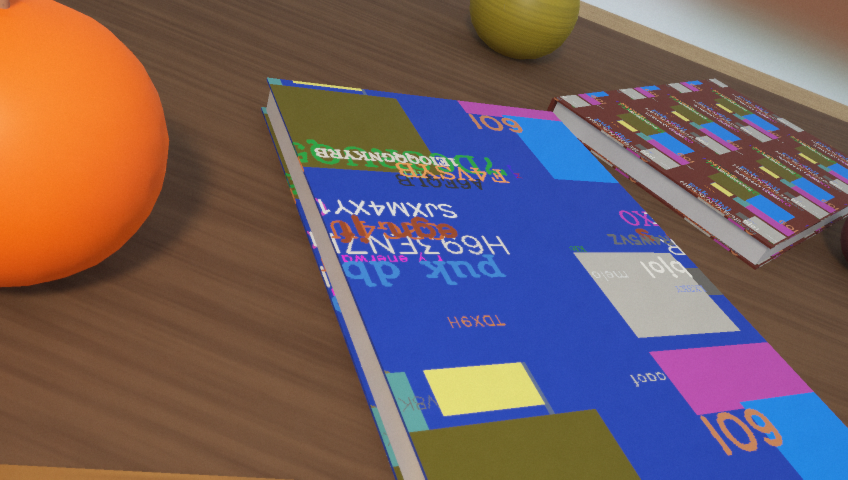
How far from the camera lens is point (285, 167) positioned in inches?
9.50

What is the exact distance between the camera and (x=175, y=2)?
32.8cm

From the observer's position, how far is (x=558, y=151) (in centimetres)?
29.1

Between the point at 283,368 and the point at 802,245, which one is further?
the point at 802,245

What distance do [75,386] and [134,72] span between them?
7.1 cm

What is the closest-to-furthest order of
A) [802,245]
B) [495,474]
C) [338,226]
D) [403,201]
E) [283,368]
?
[495,474]
[283,368]
[338,226]
[403,201]
[802,245]

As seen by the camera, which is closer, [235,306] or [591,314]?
[235,306]

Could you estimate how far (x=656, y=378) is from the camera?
7.53 inches

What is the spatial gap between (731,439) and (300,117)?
16.9 cm

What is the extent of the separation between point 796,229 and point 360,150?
20.0 cm

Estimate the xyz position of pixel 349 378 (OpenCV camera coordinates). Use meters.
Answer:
(-0.019, 0.035, 0.177)

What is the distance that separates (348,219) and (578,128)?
175mm

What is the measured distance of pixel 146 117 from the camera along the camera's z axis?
0.510 feet

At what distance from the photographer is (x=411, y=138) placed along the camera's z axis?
10.21 inches

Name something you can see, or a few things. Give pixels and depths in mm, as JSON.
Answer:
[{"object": "book", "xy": [716, 162], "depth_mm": 344}]

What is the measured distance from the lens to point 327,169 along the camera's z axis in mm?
225

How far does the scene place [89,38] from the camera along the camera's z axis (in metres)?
0.149

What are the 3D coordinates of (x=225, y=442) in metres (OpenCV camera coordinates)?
(-0.043, 0.044, 0.152)
